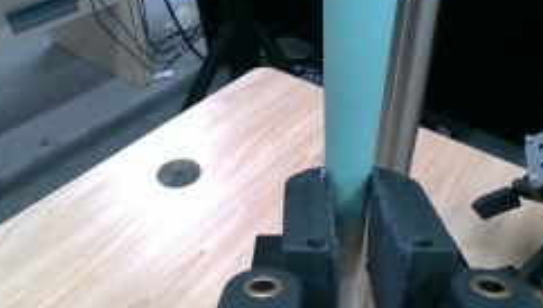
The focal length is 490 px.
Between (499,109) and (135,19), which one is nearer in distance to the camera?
(499,109)

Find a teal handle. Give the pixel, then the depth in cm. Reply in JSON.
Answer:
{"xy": [364, 37], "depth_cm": 8.1}

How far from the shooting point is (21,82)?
198.1 centimetres

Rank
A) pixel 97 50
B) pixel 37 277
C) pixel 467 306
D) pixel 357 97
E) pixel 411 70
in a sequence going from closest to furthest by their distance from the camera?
pixel 467 306 → pixel 357 97 → pixel 411 70 → pixel 37 277 → pixel 97 50

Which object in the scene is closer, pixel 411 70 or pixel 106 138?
pixel 411 70

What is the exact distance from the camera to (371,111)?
0.09 metres

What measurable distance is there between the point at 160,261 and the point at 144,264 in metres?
0.01

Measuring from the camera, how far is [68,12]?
63.69 inches

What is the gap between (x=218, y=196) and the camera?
538mm

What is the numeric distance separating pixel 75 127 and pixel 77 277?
1.39m

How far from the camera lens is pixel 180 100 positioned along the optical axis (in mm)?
1886

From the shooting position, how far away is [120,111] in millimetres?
1814

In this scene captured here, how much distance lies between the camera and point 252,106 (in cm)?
67.8

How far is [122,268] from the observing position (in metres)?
0.46

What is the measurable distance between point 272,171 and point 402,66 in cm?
40.2

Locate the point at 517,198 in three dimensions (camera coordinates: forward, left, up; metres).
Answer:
(0.441, -0.230, -0.042)

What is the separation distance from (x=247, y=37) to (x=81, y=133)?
0.66 meters

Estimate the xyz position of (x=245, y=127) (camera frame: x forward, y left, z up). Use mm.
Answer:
(641, 32, 34)
